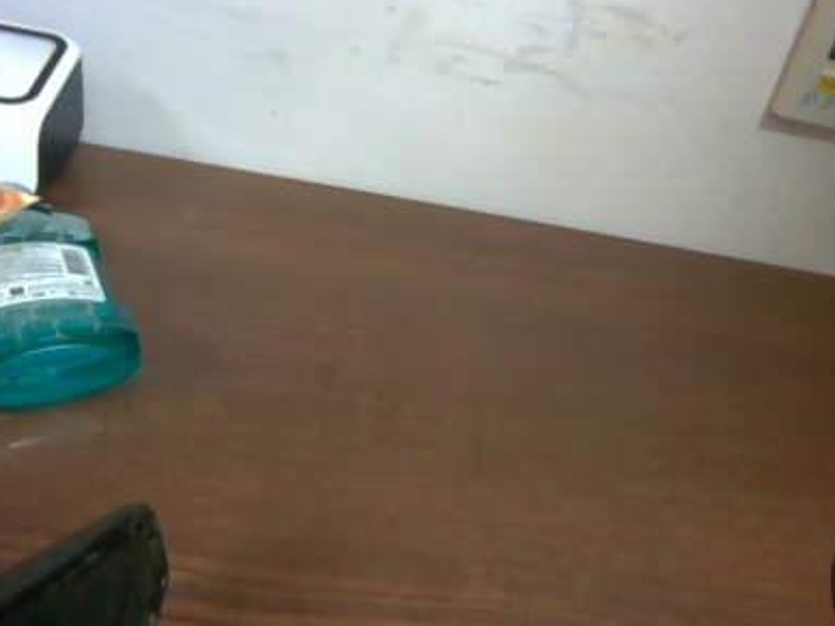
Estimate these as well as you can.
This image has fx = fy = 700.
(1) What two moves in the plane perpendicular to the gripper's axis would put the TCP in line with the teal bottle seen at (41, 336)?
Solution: 20.5 cm left, then 7.7 cm down
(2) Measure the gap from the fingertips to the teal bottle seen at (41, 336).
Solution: approximately 29.6 cm
